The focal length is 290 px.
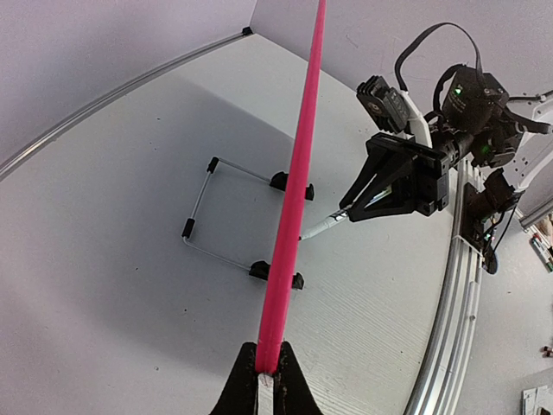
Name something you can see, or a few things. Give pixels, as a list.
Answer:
- wire stand [188,228]

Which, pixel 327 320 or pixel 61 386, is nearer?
pixel 61 386

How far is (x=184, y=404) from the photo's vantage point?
10.85 inches

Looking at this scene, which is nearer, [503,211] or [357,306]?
[357,306]

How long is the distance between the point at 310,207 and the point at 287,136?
0.159 metres

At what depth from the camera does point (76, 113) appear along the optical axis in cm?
44.8

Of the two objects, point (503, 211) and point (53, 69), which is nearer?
point (53, 69)

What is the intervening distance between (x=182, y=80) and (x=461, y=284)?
707 mm

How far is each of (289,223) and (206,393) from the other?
0.315m

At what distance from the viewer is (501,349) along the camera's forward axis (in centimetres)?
43.0

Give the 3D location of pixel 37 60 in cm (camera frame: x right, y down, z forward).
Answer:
(-35.7, -21.9, 31.8)

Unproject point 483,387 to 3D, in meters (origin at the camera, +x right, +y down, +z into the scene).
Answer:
(0.404, 0.349, 0.374)

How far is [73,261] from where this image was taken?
0.321 m

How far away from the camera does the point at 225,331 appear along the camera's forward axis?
0.338 metres

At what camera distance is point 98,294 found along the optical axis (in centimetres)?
31.2

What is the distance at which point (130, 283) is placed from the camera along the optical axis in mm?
334

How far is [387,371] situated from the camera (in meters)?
0.361

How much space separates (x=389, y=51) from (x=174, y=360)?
0.798 m
